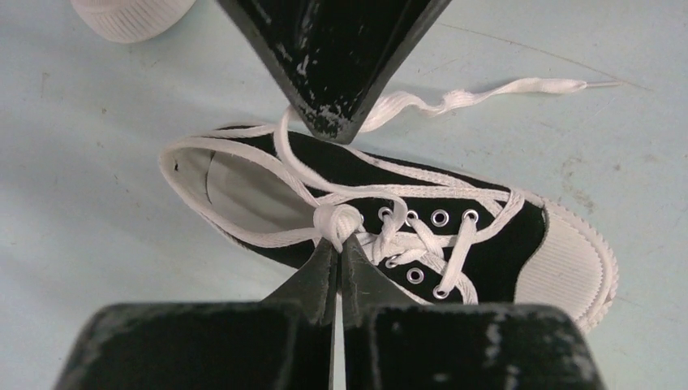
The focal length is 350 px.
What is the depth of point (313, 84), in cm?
9.1
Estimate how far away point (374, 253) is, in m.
0.160
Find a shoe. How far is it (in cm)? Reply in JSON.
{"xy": [469, 240], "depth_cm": 17.4}
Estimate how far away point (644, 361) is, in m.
0.197
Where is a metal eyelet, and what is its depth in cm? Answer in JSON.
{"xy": [440, 215], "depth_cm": 17.4}
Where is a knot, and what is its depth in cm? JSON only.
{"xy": [345, 223], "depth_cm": 12.6}
